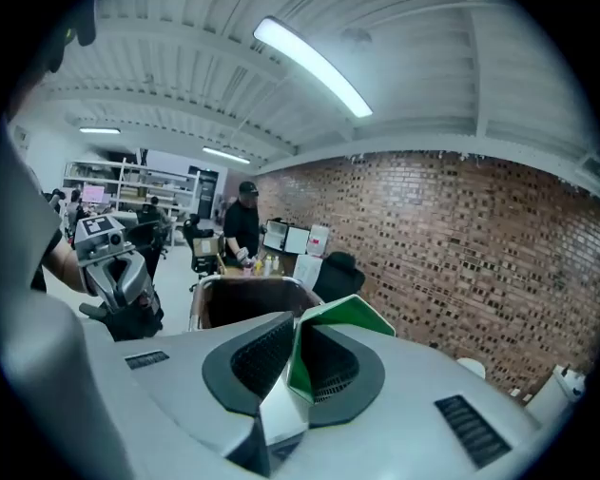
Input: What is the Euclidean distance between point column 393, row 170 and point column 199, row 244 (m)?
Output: 4.07 meters
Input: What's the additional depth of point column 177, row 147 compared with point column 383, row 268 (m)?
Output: 1.85 meters
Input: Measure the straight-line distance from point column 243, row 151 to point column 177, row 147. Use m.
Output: 3.06 meters
